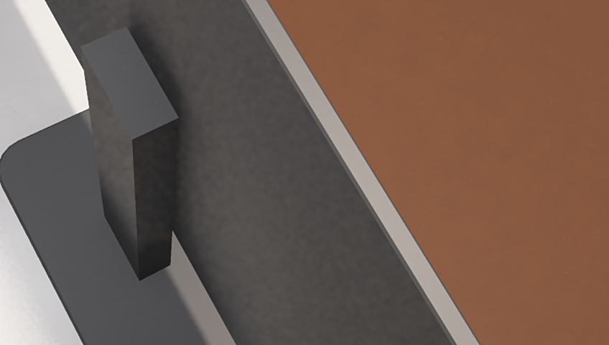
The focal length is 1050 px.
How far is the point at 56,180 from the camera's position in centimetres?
77.0

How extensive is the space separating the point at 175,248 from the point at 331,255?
39.1 centimetres

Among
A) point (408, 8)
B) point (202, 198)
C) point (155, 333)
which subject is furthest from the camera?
point (408, 8)

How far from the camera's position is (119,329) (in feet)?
2.424

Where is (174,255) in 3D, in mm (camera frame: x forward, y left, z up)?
(763, 94, -60)

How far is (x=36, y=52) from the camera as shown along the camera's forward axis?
2.670 feet

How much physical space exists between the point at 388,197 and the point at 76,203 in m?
0.478

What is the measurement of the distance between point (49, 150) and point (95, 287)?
0.359 ft

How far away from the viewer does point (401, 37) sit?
1.913 m

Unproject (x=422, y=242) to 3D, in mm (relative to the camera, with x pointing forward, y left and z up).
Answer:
(1781, -200, -118)

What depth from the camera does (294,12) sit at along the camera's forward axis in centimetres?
190.1

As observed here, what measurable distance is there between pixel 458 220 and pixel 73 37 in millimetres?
1197

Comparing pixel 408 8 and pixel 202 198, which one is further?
pixel 408 8

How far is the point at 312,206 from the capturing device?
1.252ft

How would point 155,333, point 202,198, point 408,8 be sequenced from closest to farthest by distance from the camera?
point 202,198 → point 155,333 → point 408,8

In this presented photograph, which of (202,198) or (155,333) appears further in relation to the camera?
(155,333)

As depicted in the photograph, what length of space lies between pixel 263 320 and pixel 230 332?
0.385 feet

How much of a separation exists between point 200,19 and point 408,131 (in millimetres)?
1465

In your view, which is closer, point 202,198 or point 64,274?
point 202,198

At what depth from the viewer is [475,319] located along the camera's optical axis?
1.747m

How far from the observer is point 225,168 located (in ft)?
1.560

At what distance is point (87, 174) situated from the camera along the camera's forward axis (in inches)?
30.51

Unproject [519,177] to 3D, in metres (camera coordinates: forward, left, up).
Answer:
(1.847, -0.377, -0.008)
